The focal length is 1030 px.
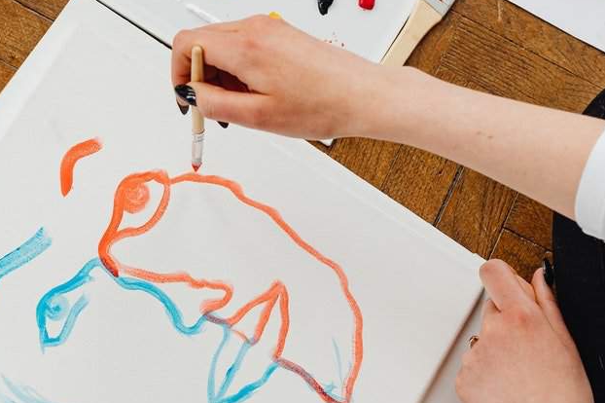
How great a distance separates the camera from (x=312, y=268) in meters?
0.88

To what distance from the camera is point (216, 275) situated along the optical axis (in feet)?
2.84

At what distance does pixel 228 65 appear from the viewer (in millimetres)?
742

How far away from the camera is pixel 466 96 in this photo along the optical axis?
74 cm

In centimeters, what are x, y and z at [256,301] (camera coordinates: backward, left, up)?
(-87, 4, -8)

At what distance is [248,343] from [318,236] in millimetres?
112

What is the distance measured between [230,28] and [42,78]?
0.71ft

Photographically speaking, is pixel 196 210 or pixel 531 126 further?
pixel 196 210

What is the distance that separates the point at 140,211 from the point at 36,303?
4.6 inches

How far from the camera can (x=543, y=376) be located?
85 centimetres

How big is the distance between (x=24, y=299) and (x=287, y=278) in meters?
0.22

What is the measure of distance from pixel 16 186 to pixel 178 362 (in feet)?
0.66

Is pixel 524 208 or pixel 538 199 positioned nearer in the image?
pixel 538 199

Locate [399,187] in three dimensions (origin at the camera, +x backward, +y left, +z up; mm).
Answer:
(-933, -86, 13)

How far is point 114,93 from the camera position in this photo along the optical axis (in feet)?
2.89

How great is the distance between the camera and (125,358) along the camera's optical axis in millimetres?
838

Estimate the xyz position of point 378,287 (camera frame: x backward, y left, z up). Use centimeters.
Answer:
(-89, -7, -7)

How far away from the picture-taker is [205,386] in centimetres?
84

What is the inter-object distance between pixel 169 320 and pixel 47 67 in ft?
0.80

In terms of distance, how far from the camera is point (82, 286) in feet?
2.76

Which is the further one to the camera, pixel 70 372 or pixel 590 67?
pixel 590 67
